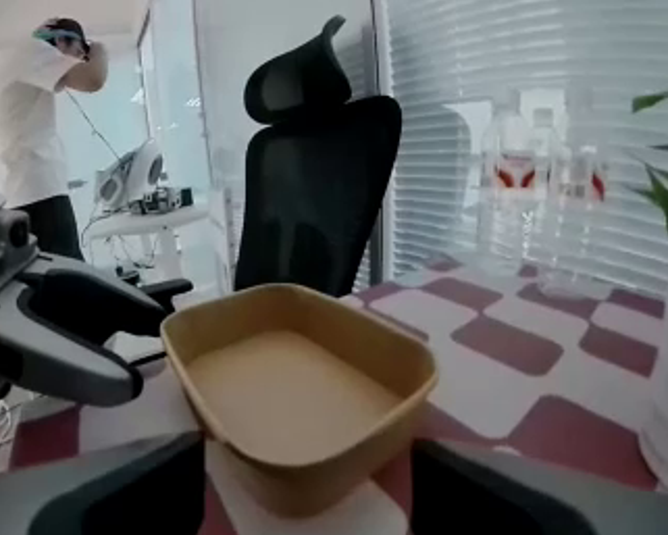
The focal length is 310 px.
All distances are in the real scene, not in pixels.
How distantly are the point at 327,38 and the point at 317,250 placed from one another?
37.2 cm

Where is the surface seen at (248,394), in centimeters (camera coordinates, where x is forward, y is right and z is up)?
(18.7, -5.4, -8.1)

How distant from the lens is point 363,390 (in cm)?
18.8

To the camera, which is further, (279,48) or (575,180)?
(279,48)

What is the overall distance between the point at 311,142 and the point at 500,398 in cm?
57.7

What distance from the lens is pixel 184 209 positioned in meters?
1.292

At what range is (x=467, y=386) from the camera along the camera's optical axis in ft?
0.626

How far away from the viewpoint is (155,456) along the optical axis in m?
0.061

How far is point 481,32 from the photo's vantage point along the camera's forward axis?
0.413m

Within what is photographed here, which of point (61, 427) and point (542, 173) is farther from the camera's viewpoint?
point (542, 173)

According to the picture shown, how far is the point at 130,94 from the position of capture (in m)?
2.411

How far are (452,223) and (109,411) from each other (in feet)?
1.851

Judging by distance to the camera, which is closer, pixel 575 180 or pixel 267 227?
pixel 575 180

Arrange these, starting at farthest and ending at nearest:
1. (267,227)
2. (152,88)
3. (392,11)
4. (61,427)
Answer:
(152,88), (267,227), (392,11), (61,427)

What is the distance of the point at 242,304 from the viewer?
237mm

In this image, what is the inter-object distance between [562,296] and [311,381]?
0.292 metres

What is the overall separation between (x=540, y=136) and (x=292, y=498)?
413mm

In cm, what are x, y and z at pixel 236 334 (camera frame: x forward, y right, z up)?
(23.8, -7.7, -5.2)

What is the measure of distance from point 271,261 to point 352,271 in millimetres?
258

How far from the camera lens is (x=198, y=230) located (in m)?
1.920

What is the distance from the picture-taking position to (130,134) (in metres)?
2.511

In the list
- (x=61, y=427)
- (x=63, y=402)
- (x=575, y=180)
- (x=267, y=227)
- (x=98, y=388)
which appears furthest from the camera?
(x=267, y=227)

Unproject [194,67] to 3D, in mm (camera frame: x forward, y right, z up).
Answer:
(1277, -639, 953)
